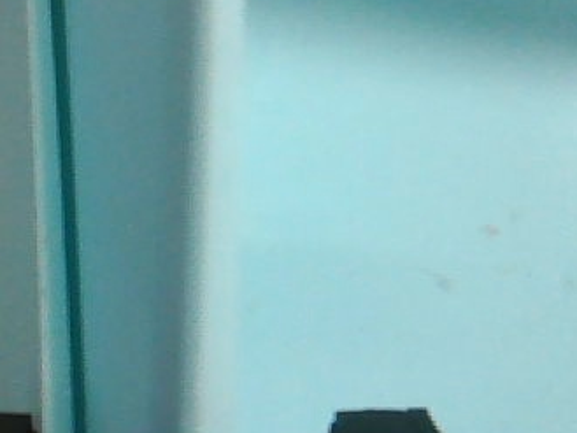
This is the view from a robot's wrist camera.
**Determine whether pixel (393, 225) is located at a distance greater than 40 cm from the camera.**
Nope

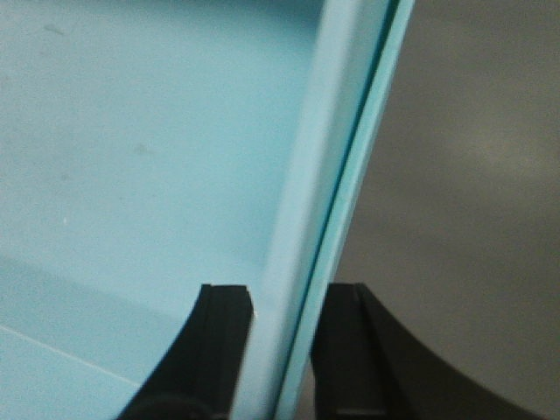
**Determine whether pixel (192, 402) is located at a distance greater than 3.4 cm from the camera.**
Yep

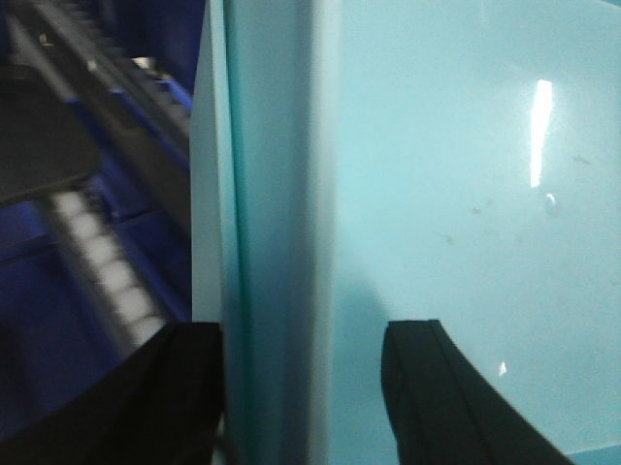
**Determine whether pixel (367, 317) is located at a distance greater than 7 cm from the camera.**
Yep

